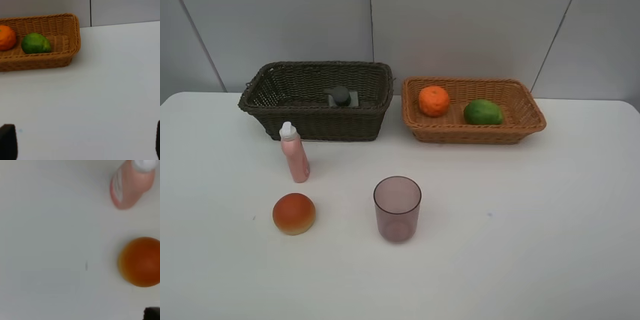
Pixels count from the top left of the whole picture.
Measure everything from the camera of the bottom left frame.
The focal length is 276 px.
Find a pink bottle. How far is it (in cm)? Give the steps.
Location: (132, 179)
Opposite edges: (121, 165), (150, 188)
Span in the image = √((150 − 121)² + (188 − 165)²) = 37 px
True span ≈ 4.9 cm
Depth = focal length × true span / span in the image = 276 × 4.9 / 37 = 36.6 cm
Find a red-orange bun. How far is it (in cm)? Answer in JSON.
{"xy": [144, 262], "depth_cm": 36.2}
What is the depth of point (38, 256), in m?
0.43
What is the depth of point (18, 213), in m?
0.44
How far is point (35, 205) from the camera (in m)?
0.44
